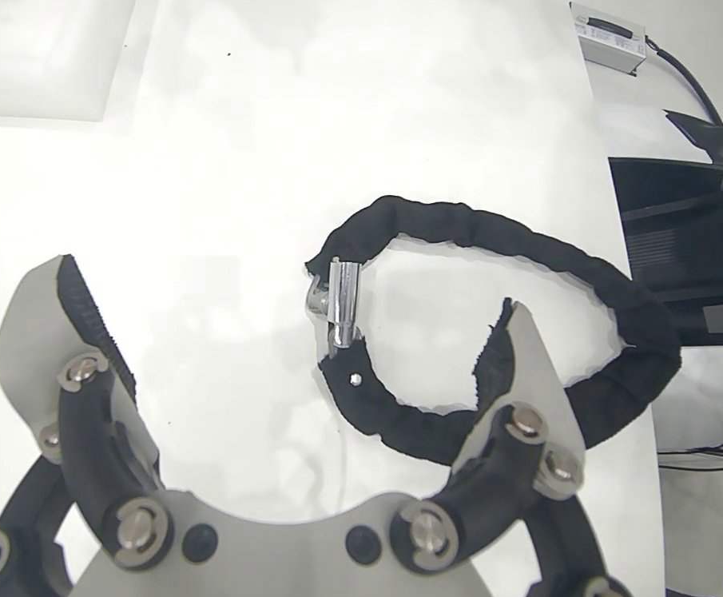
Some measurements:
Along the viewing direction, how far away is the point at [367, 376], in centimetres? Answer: 23.4cm
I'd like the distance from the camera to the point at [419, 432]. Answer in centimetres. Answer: 23.0cm
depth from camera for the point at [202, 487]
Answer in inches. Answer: 8.6in
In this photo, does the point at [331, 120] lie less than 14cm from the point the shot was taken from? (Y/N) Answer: N
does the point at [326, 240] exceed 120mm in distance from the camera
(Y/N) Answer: Y
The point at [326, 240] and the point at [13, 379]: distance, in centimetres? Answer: 20.3cm
